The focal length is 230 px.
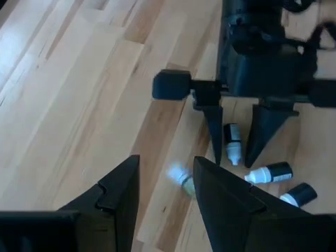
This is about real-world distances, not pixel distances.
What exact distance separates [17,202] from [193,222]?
0.216m

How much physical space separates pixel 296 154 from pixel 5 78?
0.420m

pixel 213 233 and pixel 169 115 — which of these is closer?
pixel 213 233

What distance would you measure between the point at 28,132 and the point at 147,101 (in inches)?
6.70

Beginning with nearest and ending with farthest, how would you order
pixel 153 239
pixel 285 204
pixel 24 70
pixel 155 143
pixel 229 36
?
pixel 285 204, pixel 229 36, pixel 153 239, pixel 155 143, pixel 24 70

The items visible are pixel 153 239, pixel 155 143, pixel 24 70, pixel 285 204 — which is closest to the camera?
pixel 285 204

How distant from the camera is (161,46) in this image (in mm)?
340

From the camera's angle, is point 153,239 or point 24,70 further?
point 24,70

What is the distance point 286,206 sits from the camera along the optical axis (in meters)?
0.065

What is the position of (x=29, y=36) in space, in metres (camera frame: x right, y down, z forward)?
(-0.228, -0.147, 0.355)

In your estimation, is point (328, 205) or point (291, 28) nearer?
point (328, 205)

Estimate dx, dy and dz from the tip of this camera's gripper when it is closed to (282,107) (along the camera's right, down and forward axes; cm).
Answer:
(11.1, -3.8, 12.2)

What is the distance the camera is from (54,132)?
297 millimetres

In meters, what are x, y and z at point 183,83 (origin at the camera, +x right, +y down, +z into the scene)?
(0.015, -0.042, 0.228)

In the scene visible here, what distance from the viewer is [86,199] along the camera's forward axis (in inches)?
2.43

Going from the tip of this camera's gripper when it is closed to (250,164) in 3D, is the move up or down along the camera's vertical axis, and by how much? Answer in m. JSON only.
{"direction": "down", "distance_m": 0.023}

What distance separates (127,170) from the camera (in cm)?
8.5

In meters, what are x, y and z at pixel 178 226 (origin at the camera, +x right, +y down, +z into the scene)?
(0.012, 0.113, 0.255)

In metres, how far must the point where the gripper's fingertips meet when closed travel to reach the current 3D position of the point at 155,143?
0.180

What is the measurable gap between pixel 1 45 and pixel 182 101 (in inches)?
12.31

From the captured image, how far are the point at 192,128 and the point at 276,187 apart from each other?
0.116m

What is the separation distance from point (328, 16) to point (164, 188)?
0.340m

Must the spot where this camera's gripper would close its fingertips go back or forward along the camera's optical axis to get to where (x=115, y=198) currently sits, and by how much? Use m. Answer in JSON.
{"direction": "back", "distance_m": 0.047}

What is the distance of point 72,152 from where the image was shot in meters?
0.287

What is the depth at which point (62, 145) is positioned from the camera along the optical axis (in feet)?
0.953

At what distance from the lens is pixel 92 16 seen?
36.5 cm

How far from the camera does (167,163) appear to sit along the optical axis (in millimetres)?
280
